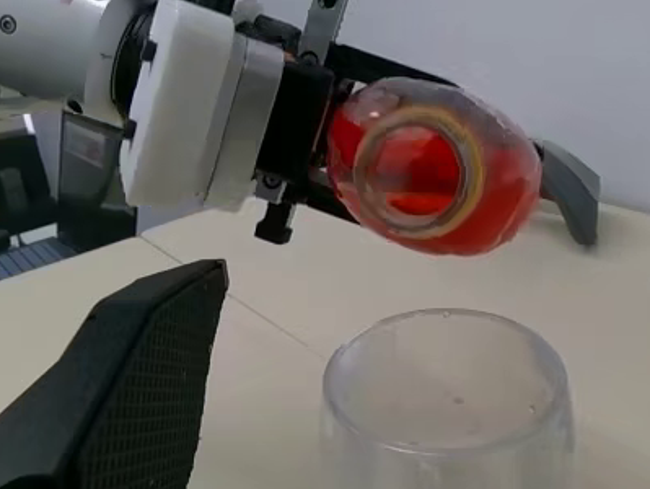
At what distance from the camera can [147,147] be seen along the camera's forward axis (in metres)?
0.173

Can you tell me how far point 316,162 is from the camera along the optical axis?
203 millimetres

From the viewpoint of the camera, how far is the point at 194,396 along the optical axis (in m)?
0.089

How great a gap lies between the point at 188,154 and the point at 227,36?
0.109ft

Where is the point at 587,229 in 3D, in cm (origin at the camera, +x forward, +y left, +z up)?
(61.4, -25.8, 1.5)

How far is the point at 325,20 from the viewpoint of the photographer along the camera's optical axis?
0.678ft

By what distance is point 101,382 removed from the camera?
6.6 centimetres

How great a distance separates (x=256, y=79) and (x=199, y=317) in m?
0.104

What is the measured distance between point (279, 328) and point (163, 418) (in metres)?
0.474

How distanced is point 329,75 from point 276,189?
0.042 meters

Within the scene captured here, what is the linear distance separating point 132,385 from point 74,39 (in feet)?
0.615

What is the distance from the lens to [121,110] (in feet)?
0.749

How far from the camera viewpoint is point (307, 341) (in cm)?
52.2

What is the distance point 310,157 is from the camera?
0.200 meters

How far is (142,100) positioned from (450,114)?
0.270 ft

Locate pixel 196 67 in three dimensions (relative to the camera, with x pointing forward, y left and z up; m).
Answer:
(0.165, 0.032, 0.045)

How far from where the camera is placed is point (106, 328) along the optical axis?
0.243ft

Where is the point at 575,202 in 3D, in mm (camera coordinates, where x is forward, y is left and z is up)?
(617, -248, 41)
